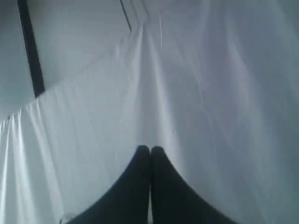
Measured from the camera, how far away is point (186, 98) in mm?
854

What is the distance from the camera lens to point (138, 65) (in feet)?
3.18

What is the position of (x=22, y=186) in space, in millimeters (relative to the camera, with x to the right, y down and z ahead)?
(-671, 449, 1229)

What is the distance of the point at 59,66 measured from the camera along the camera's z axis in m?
1.19

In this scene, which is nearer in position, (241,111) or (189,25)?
(241,111)

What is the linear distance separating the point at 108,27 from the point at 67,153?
0.63m

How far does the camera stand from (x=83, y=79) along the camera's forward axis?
110.6 cm

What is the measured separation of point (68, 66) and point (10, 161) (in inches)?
23.99

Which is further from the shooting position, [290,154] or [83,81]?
[83,81]

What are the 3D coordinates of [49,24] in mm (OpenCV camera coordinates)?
(-537, -420, 1257)

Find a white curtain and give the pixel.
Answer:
(210, 93)

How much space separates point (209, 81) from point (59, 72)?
2.526 ft

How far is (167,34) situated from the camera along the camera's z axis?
921 millimetres

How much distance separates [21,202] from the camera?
1206 mm

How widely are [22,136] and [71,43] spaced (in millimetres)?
572

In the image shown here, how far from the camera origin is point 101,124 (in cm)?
103.2

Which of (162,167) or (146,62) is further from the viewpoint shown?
(146,62)

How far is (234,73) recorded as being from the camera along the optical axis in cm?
78.2
